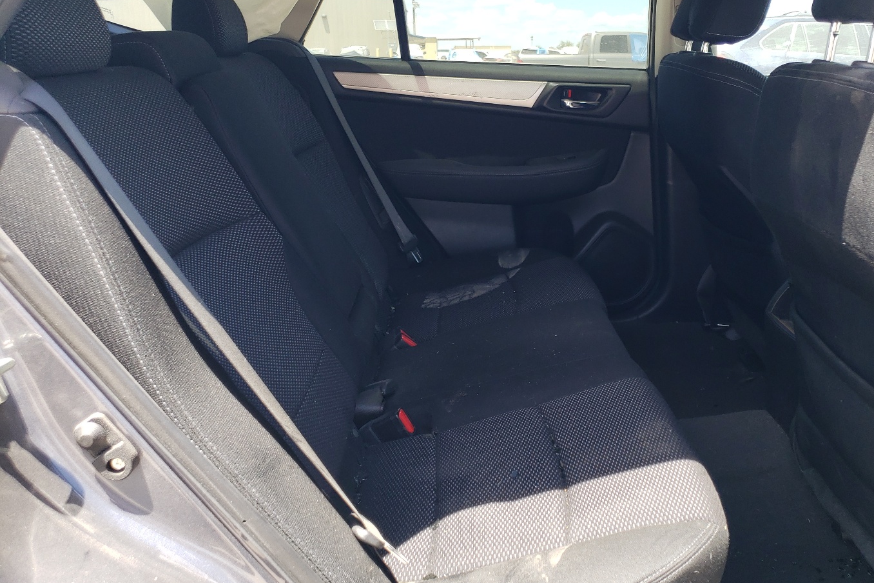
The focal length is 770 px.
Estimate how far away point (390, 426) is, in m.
1.28
